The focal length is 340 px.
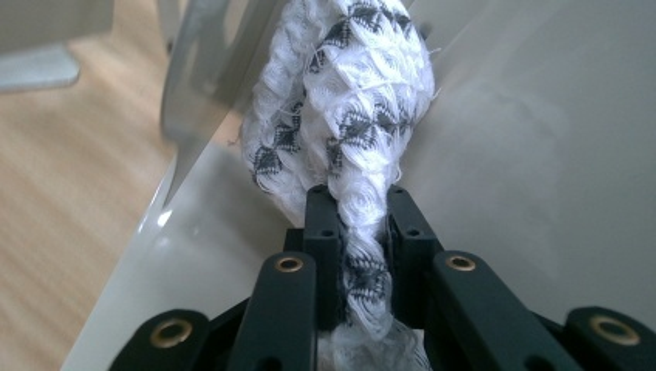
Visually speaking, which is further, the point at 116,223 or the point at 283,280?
the point at 116,223

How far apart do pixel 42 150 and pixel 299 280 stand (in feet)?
0.50

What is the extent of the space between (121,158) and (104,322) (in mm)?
78

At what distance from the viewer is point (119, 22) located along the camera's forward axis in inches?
8.41

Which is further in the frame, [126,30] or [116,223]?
[126,30]

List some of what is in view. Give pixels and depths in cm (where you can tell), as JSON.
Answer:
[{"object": "bunched cloth", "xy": [341, 93], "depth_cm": 8.7}, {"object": "pale plate", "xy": [543, 176]}]

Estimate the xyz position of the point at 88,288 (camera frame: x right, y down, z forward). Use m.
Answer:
(-0.092, 0.040, 0.129)

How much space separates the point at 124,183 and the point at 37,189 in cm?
3.1

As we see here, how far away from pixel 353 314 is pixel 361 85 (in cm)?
5.7

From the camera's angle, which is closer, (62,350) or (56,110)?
(62,350)

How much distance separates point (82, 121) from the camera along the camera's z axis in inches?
6.50

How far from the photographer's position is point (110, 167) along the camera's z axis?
160 millimetres

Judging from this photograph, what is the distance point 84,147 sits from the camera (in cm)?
15.8

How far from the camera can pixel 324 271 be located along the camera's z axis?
0.07m

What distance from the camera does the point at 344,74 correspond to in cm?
8.6

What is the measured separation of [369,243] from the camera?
0.08m

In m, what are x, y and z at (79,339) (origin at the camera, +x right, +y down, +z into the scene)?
(-0.089, 0.055, 0.120)

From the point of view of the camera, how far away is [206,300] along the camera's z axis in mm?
149
